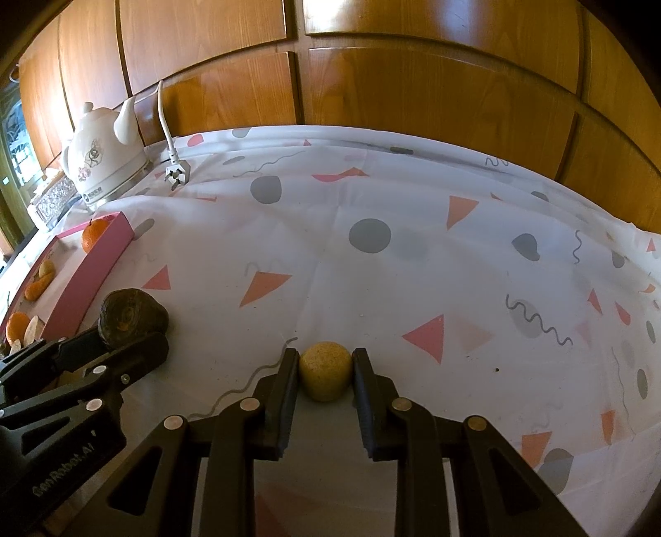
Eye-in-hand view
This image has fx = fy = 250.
deeper object, the point at (538,318) vs the point at (467,151): point at (467,151)
the point at (290,320) camera distance (inches): 5.6
farther of the point at (109,229) and the point at (319,146): point at (319,146)
the point at (264,405) depth from viewpoint (inches): 3.2
the point at (296,323) z distance from camera (inches): 5.5
real distance the point at (290,320) to the point at (467,151) (inches): 11.5
